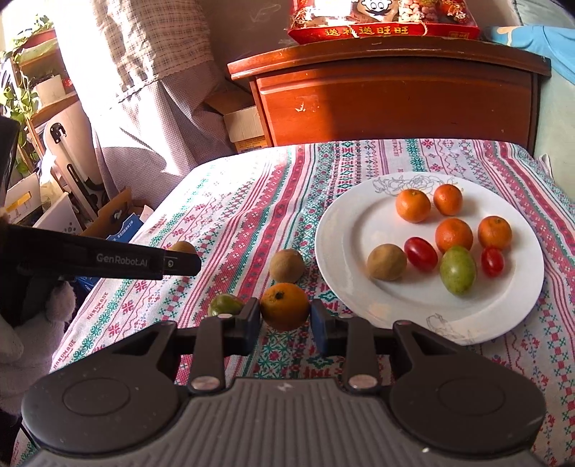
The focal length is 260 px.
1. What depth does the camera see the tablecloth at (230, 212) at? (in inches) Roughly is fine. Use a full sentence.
In camera coordinates, the tablecloth at (230, 212) has a depth of 13in.
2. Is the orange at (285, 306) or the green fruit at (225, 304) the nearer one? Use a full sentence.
Comparing the orange at (285, 306) with the green fruit at (225, 304), the nearer to the camera is the orange.
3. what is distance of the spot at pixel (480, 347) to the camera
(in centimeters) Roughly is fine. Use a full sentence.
The spot at pixel (480, 347) appears at a camera distance of 13cm.
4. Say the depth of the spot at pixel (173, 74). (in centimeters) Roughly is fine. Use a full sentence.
The spot at pixel (173, 74) has a depth from the camera of 47cm.
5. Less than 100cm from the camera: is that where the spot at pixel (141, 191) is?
Yes
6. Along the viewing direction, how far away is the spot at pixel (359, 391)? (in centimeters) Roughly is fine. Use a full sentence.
In this image, the depth of the spot at pixel (359, 391) is roughly 5cm.
